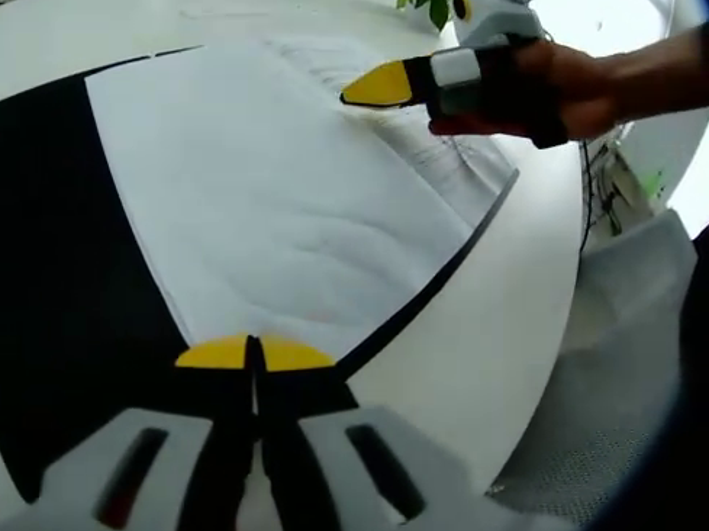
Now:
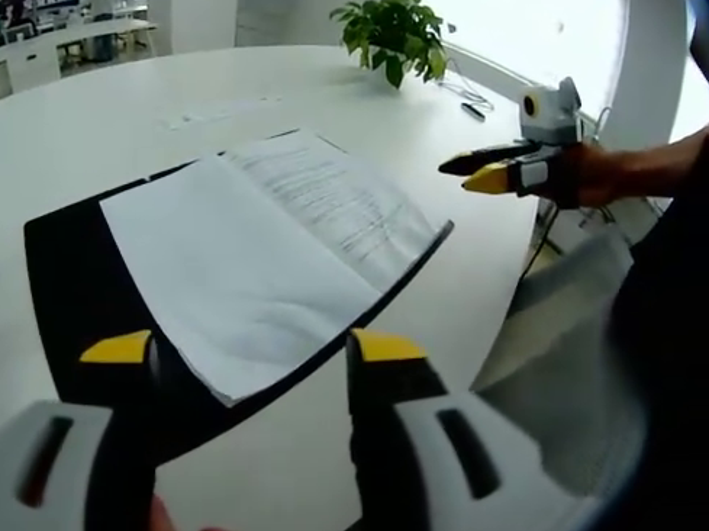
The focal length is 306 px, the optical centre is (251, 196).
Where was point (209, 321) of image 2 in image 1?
[226, 242]
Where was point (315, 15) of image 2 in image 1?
out of view
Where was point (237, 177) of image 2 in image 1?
[272, 62]
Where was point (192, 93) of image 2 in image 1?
out of view
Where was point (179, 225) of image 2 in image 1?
[188, 104]
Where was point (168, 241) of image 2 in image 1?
[171, 122]
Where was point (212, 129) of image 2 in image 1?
[239, 22]
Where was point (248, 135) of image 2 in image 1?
[283, 31]
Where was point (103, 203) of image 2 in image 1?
[89, 80]
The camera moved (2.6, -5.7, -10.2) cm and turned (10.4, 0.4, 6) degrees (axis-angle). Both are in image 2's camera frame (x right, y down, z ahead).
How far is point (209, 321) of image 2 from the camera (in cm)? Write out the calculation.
Match in image 1: (226, 242)
Lens distortion: too large to triangulate
Depth by eye ≈ 24.7 cm
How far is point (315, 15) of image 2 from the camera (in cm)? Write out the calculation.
Match in image 1: out of view, so can't triangulate
Depth by eye ≈ 262.2 cm
